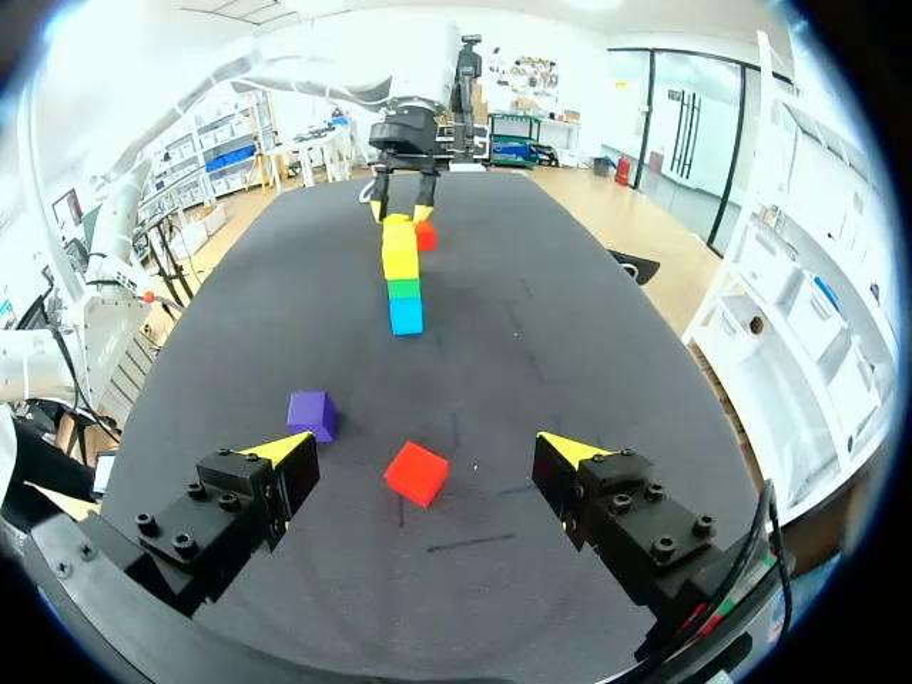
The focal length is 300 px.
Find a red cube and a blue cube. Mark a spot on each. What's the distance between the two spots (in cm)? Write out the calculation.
Red cube: pixel (416, 473), depth ≈ 17.2 cm
Blue cube: pixel (406, 319), depth ≈ 29.1 cm
Gap in the image plane ≈ 10.1 cm
Depth gap = 29.1 − 17.2 = 11.9 cm
Total distance = √(gap in the image plane² + depth gap²) = √(10.1² + 11.9²) = 15.6 cm
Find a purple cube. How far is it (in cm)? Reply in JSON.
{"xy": [311, 412], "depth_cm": 20.2}
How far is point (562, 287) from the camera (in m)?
0.354
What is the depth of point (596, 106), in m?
3.264
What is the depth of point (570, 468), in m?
0.076
